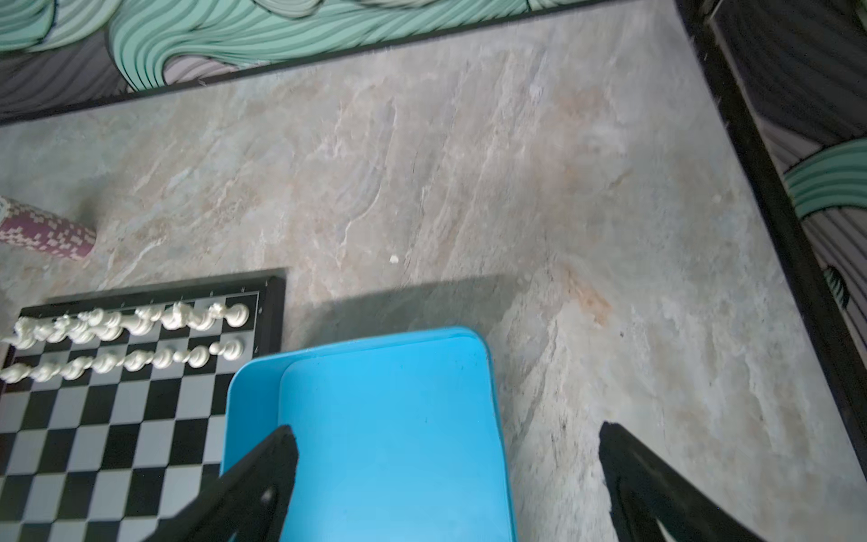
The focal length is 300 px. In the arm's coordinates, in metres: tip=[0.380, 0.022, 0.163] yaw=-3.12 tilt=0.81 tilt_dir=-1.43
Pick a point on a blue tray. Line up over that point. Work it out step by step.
Blue tray: pixel (386, 405)
Spot straight below the gripper: (467, 403)
Error right in the image ≈ -0.066 m
Error up in the image ≈ -0.002 m
Image right, in the arm's axes = (cos(yaw), sin(yaw)) = (cos(-3.12), sin(-3.12)) = (-1.000, -0.022)
Image up, in the arm's axes = (-sin(yaw), cos(yaw)) = (0.022, -1.000)
Move = error right × image right + error up × image up = -0.066 × (-1.000, -0.022) + (-0.002) × (0.022, -1.000) = (0.066, 0.003) m
Goal = tip + move = (0.380, 0.022) + (0.066, 0.003) = (0.446, 0.025) m
Length of the move = √(0.066² + 0.003²) = 0.066 m
Lined up to begin with (within 0.02 m)? 0.066 ≥ 0.02, so no
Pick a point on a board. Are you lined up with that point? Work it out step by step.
Board: pixel (113, 441)
Spot straight below the gripper: (467, 403)
Error right in the image ≈ -0.299 m
Error up in the image ≈ -0.027 m
Image right, in the arm's axes = (cos(yaw), sin(yaw)) = (cos(-3.12), sin(-3.12)) = (-1.000, -0.022)
Image up, in the arm's axes = (-sin(yaw), cos(yaw)) = (0.022, -1.000)
Move = error right × image right + error up × image up = -0.299 × (-1.000, -0.022) + (-0.027) × (0.022, -1.000) = (0.298, 0.034) m
Goal = tip + move = (0.380, 0.022) + (0.298, 0.034) = (0.678, 0.056) m
Length of the move = √(0.298² + 0.034²) = 0.300 m
Lined up (within 0.02 m)? 0.300 ≥ 0.02, so no
